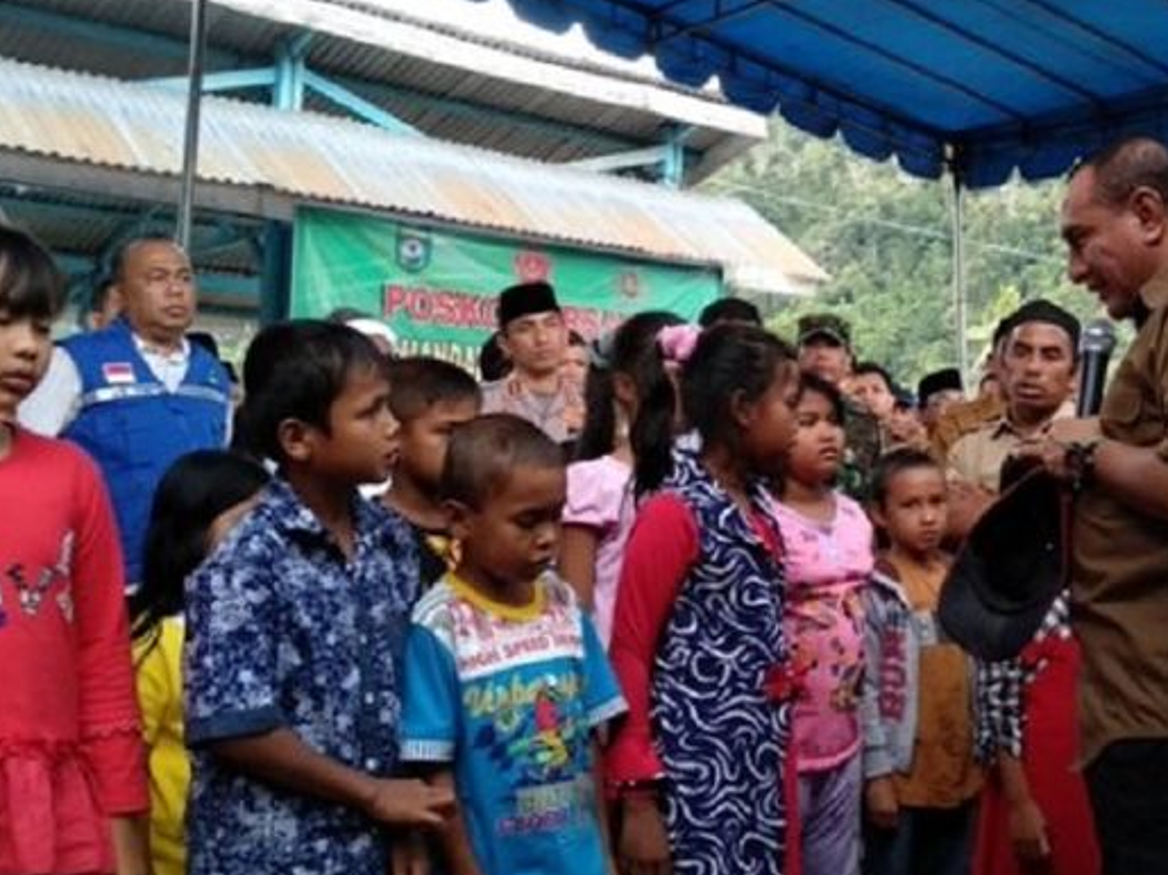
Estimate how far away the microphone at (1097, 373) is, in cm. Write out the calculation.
Edge pixels: (1102, 318), (1089, 415)
Real size across the view ≈ 18.5 cm
Apparent size = √((1102 − 1089)² + (415 − 318)²) = 98 px
Focal length ≈ 1390 px
Distance = focal length × real size ÷ apparent size = 1390 × 18.5 ÷ 98 = 262.4 cm
